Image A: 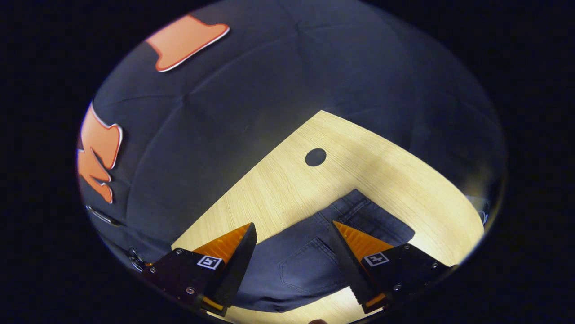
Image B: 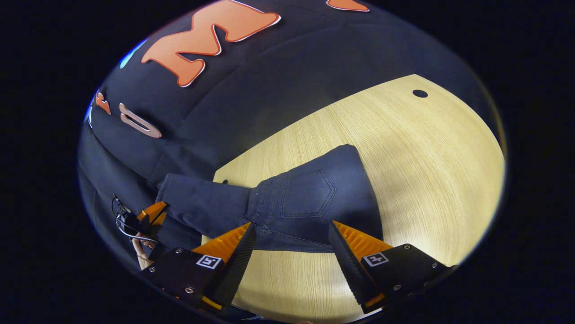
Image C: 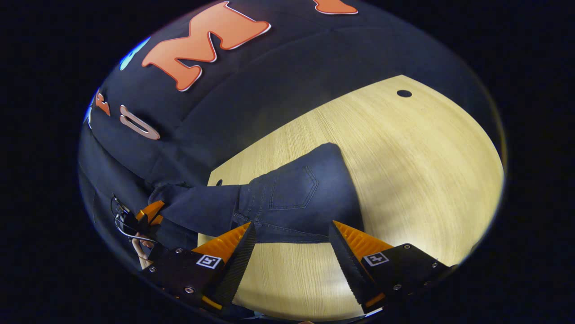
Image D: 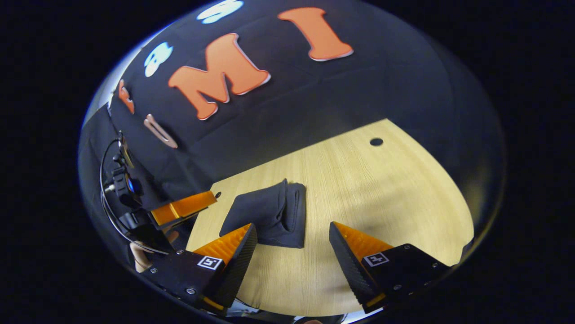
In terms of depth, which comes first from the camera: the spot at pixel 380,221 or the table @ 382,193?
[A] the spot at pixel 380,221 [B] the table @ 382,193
[A]
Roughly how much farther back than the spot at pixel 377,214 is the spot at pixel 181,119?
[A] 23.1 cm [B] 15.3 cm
[A]
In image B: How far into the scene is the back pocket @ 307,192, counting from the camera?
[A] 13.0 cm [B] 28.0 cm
[B]
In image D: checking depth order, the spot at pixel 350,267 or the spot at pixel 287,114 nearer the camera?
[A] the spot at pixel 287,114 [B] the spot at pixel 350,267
[B]
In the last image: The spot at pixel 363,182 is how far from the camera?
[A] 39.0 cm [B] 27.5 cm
[A]
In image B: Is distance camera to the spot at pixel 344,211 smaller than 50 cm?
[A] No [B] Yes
[B]
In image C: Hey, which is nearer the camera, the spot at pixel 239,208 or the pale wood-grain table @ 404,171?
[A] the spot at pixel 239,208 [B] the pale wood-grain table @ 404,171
[B]
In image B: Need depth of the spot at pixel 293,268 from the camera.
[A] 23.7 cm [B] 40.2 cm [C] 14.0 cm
[A]
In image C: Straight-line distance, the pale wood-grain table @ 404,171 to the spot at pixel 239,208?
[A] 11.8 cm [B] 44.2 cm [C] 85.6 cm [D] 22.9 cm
[B]
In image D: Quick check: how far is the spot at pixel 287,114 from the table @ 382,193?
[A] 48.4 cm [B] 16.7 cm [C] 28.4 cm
[A]
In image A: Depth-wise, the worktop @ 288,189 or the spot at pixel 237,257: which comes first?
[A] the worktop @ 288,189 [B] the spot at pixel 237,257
[B]
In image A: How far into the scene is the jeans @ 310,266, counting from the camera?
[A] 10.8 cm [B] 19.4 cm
[B]
